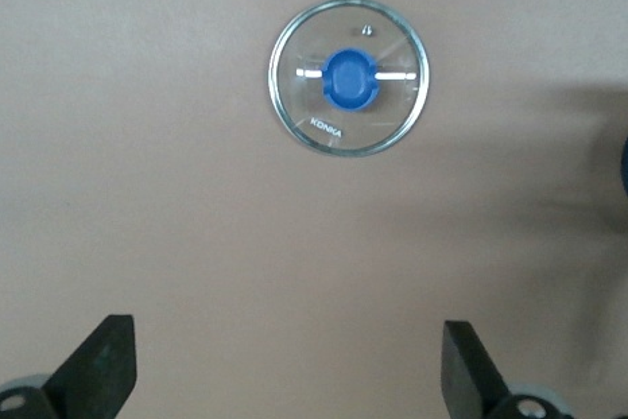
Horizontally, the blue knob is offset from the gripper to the right.
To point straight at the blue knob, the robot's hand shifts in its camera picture up.
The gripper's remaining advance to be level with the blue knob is 364 millimetres.
